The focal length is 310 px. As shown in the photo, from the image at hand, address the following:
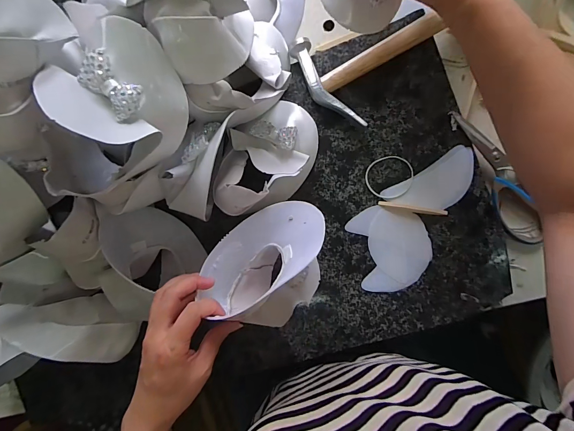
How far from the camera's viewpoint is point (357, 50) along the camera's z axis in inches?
15.74

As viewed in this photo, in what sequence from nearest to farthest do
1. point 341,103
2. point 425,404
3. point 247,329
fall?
point 425,404 < point 341,103 < point 247,329

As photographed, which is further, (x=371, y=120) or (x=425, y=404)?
(x=371, y=120)

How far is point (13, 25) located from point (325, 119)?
12.98 inches

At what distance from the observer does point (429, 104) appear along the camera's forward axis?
0.388 m

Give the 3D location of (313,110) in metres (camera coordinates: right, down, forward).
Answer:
(0.035, -0.138, 0.411)

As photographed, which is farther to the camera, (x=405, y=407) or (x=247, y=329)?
(x=247, y=329)

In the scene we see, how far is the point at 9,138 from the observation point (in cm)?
25.4

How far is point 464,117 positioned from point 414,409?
1.100 ft

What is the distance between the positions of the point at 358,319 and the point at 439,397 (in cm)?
15.1

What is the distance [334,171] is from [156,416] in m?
0.331

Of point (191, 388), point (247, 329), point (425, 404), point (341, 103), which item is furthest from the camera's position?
point (247, 329)

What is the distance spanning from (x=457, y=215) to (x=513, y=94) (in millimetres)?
170

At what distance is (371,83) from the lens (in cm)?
40.1

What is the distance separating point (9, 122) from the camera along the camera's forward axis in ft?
0.800

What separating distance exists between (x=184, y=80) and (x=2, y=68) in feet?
0.442

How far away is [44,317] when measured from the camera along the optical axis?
381mm

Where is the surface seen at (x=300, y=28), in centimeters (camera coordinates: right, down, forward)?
(1.8, -25.7, 42.7)

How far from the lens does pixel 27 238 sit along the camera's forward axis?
0.356 m

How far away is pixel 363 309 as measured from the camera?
40.8cm

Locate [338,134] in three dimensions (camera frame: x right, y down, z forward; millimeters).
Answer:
(67, -106, 408)

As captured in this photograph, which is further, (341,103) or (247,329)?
(247,329)

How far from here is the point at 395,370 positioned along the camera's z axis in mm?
315
